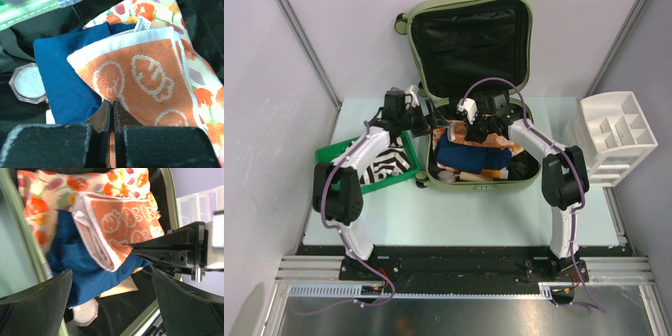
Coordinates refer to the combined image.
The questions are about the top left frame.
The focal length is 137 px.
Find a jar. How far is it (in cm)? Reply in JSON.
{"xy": [27, 87], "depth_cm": 21.8}
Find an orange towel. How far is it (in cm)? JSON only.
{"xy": [140, 80], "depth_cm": 15.1}
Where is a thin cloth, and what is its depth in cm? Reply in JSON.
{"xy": [206, 97], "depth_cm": 21.2}
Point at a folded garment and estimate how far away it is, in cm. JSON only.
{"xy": [62, 70], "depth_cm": 17.2}
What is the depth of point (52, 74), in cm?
17.9
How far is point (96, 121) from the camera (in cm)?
8.4
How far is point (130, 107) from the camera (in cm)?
14.4
